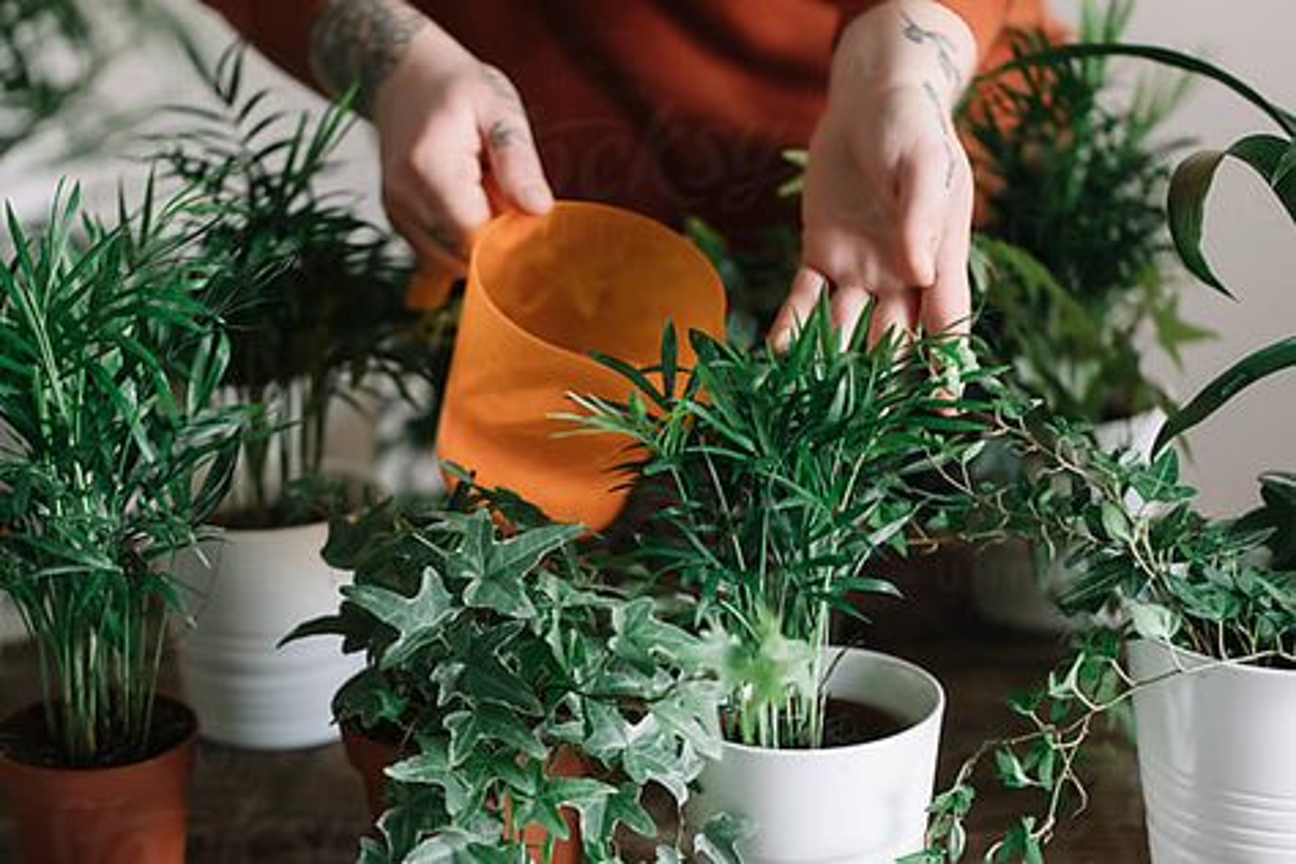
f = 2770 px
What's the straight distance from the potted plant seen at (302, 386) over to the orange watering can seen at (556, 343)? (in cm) About 21.7 cm.
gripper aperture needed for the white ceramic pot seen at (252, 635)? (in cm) About 11.9 cm.
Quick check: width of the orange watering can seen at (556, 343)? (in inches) About 5.7 in.
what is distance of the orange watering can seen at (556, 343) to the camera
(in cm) About 145.0 cm.
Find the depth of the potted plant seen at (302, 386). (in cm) About 160.3 cm.
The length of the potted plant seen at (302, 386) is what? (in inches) About 15.3 in.
